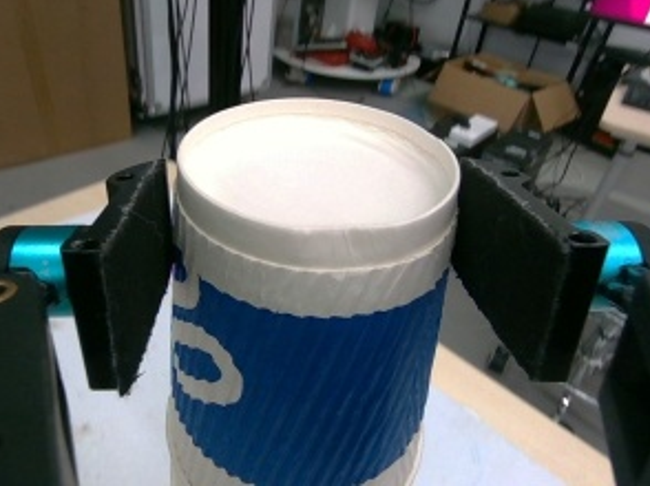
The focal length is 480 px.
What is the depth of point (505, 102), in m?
2.33
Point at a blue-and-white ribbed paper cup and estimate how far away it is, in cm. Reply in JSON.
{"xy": [281, 279], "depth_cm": 8.0}
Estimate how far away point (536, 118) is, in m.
2.31
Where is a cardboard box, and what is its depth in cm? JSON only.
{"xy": [483, 85], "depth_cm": 242.0}
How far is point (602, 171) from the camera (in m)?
2.37
